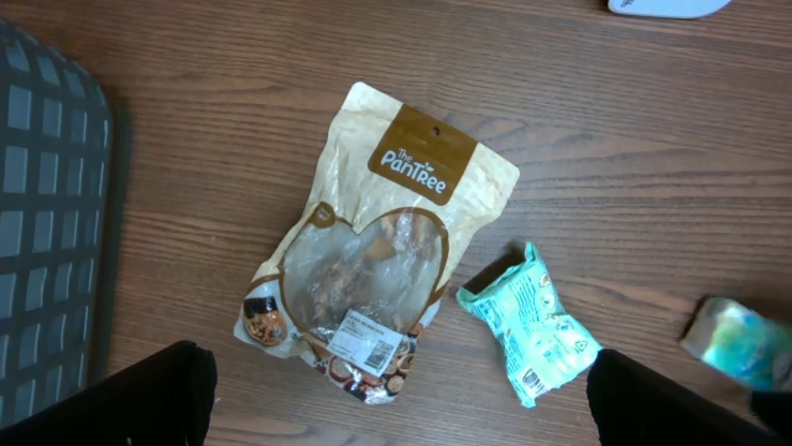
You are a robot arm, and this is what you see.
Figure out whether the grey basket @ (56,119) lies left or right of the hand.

left

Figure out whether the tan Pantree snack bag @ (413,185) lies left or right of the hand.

right

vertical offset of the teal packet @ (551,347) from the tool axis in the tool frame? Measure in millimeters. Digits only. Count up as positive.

-151

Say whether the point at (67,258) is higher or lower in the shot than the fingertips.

higher

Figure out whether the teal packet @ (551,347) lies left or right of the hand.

right

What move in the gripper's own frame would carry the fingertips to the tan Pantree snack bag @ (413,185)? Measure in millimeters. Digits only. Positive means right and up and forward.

[13, -36, 216]

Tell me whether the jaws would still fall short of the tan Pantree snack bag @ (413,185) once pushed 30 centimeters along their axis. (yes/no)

no

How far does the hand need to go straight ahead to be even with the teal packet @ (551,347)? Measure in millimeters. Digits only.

167

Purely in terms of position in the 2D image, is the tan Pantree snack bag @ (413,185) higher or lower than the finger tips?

higher

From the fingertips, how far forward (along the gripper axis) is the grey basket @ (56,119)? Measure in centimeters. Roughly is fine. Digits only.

18

